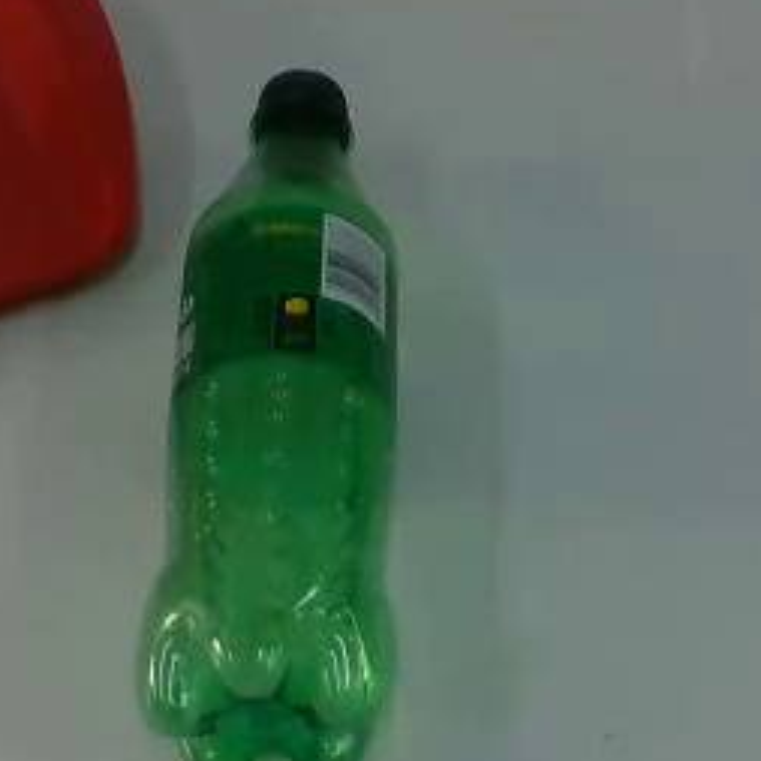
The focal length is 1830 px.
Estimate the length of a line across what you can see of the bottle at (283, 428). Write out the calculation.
Real span ≈ 5.8 cm
Opposite edges: (169, 427), (391, 429)
Apparent span = √((391 − 169)² + (429 − 427)²) = 222 px
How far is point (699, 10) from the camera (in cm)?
66.3
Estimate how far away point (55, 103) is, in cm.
60.8
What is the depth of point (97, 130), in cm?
58.7
